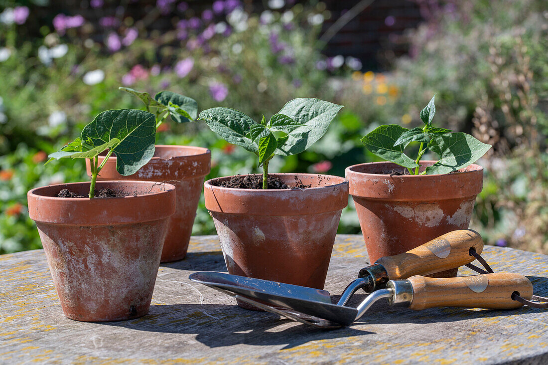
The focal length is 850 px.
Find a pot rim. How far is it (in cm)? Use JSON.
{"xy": [100, 205], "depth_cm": 72.8}
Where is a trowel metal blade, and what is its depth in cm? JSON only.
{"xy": [279, 295], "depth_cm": 70.2}
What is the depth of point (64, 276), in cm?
75.3
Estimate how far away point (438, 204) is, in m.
0.82
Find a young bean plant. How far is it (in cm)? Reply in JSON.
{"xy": [274, 130], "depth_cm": 82.6}
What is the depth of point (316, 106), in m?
0.80
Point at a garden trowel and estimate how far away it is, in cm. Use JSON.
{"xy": [366, 279], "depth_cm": 77.5}
